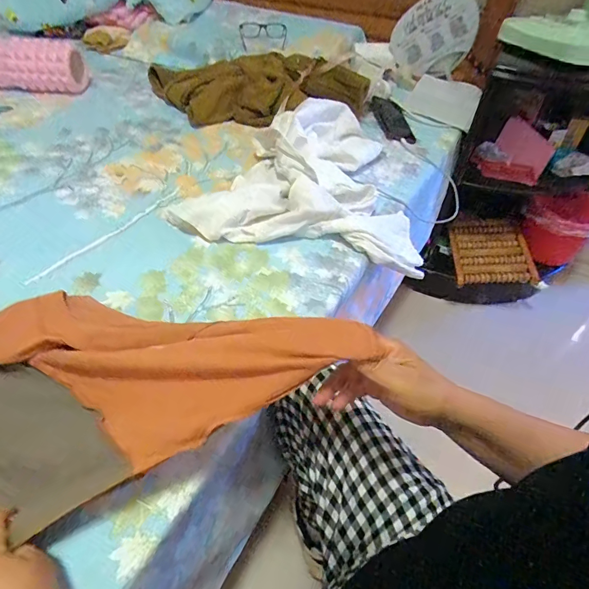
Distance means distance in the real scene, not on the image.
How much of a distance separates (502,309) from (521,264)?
0.847 feet

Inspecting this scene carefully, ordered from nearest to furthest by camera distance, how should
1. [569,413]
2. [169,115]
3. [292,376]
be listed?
[292,376], [169,115], [569,413]

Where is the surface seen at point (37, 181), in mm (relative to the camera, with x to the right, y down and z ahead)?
(-467, -205, 725)

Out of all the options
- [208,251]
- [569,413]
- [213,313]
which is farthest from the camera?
[569,413]

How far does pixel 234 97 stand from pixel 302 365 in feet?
2.619

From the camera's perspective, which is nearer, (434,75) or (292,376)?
(292,376)

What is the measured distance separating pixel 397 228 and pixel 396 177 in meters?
0.170

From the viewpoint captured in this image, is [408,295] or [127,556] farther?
[408,295]

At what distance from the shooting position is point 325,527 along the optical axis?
477 mm

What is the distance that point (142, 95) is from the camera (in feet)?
3.258

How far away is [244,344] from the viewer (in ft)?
1.199

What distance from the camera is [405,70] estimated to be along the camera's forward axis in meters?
1.142

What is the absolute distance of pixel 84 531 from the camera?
0.366 metres

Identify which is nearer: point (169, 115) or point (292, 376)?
point (292, 376)

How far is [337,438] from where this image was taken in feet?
1.637

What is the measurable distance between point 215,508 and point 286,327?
26.9 centimetres

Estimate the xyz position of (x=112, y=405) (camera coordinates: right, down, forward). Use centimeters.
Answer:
(-18.0, 11.0, 39.3)

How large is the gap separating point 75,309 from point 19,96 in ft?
2.641

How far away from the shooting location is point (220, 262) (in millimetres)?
618

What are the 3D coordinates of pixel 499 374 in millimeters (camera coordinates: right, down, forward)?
(756, 297, 1470)

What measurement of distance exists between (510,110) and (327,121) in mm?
641

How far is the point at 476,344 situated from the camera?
141.2cm

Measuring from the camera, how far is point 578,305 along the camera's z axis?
133.1 cm
